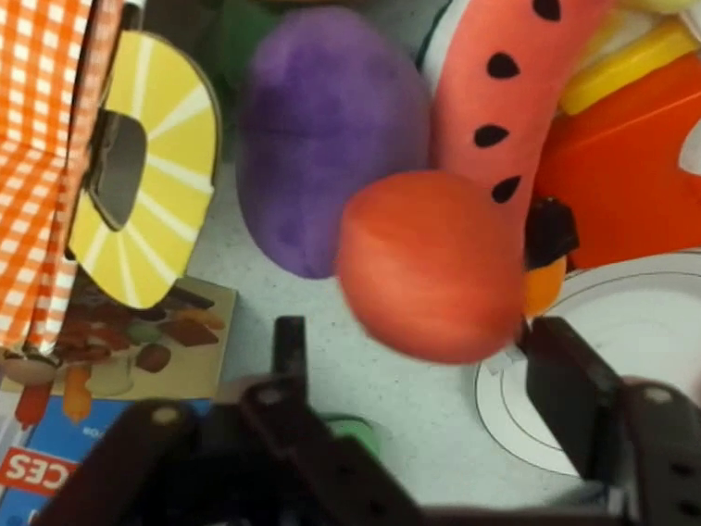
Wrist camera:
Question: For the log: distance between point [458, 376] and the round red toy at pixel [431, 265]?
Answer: Around 23.2 centimetres, point to point.

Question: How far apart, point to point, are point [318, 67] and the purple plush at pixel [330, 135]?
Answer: It's about 2.0 centimetres.

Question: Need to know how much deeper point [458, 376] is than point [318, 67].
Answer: It's 18.2 centimetres deeper.

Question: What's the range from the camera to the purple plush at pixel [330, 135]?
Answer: Roughly 19.1 centimetres from the viewpoint.

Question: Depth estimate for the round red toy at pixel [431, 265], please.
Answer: I'd estimate 15.3 centimetres.

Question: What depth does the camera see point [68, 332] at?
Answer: Maybe 27.5 centimetres.

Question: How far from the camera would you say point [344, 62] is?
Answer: Depth: 19.3 centimetres.

